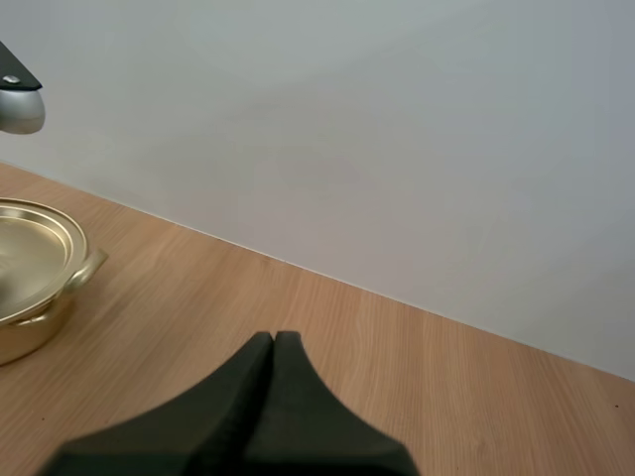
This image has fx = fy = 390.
> When you look at this photo, can you tell me which of the two, pixel (42, 397) or pixel (330, 172), is positioned farther away from the camera that took it?
Pixel (330, 172).
> does the camera sit more than 20 inches from the pot at (35, 298)
True or false?
False.
> Tell me the distance from the viewpoint to pixel (387, 424).
14.1 inches.
